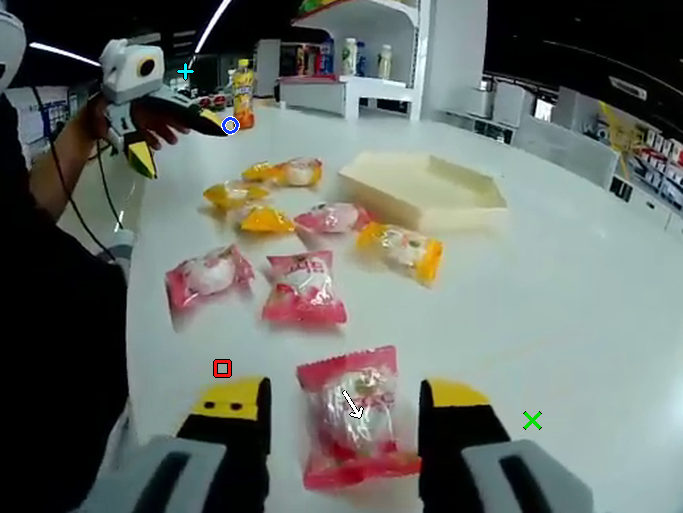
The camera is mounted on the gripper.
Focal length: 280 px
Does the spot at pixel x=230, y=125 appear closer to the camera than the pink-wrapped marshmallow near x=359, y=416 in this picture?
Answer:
nope
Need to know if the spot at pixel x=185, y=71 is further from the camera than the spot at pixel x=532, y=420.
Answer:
yep
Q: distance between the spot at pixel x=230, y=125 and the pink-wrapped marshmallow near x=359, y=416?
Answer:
Straight line: 93.7 centimetres.
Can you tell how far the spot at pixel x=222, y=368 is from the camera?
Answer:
It's 13.4 centimetres away.
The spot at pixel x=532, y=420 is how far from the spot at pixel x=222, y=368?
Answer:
Straight line: 17.4 centimetres.
